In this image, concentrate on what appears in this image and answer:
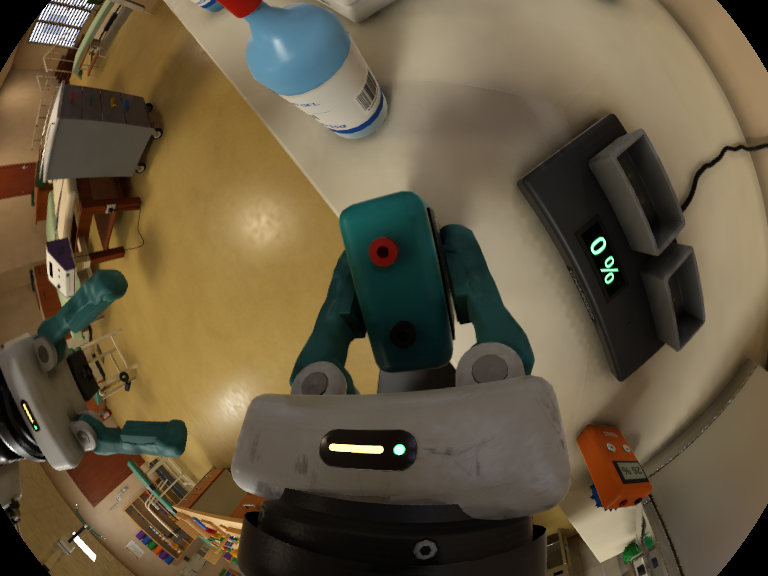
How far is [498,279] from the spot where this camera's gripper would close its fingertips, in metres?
0.119

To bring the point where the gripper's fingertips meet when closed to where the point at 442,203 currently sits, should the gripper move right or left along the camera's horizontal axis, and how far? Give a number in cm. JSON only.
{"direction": "right", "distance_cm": 3.6}

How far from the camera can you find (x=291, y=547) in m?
0.023

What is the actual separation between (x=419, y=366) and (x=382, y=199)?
58mm

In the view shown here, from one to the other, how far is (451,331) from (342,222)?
0.056m

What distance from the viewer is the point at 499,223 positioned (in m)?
0.195

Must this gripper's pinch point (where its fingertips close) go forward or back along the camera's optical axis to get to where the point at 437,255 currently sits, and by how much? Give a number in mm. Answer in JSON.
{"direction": "back", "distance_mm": 30}

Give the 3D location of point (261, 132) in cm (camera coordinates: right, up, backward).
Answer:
(-62.8, 79.7, -109.9)

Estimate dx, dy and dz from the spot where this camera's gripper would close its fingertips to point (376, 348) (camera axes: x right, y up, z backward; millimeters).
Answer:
(-13, -37, 28)

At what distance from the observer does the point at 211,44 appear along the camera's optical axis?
0.647 feet

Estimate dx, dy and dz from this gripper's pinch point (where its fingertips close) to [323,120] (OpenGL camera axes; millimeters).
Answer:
(-52, 99, -31)

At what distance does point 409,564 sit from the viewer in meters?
0.021

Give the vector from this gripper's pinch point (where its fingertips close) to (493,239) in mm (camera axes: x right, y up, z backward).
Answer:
(77, 24, -77)

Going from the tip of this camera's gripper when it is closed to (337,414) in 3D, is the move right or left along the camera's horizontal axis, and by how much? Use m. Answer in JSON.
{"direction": "left", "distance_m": 0.020}

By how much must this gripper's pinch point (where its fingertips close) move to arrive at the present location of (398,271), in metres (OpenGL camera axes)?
(-0.006, -0.010, 0.038)

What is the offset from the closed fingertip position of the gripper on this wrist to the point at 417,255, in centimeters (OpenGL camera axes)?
(0.0, -0.5, 4.0)

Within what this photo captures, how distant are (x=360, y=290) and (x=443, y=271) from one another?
3.1 centimetres

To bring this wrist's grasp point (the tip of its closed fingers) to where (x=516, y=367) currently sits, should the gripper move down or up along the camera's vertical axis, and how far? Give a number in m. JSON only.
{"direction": "down", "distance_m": 0.035}

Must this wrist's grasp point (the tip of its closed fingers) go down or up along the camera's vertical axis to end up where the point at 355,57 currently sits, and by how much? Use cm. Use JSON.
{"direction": "up", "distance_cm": 11.1}

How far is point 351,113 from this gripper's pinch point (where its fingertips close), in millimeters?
109
